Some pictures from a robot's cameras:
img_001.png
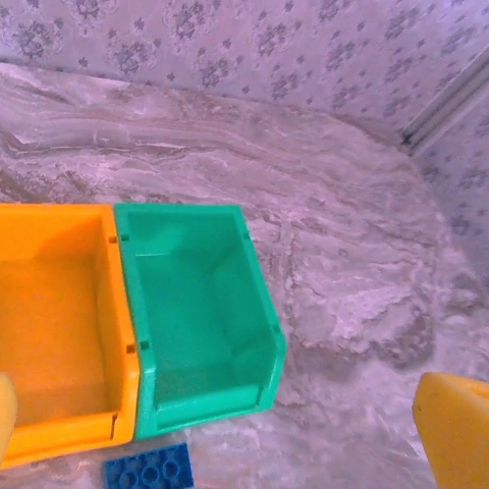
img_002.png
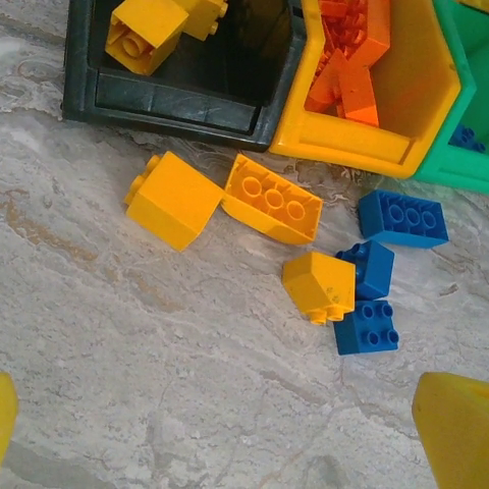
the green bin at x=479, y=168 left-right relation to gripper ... right
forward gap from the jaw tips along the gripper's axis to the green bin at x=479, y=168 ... 23.5 cm
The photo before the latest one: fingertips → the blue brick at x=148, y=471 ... 24.9 cm
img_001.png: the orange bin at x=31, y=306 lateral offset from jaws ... left 15.7 cm
